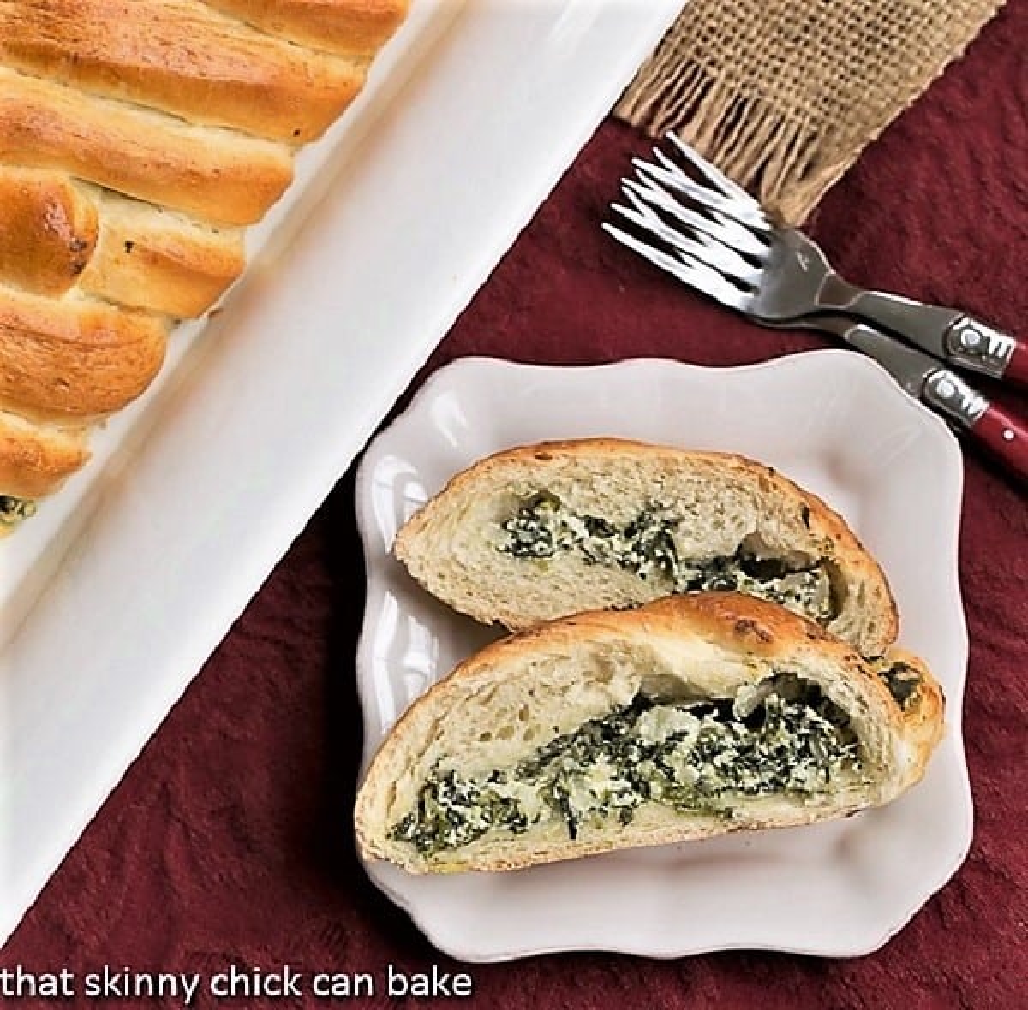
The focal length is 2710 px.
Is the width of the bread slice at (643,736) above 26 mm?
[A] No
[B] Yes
B
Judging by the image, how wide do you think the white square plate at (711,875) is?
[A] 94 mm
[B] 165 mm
B
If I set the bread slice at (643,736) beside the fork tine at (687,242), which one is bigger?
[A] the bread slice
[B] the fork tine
A
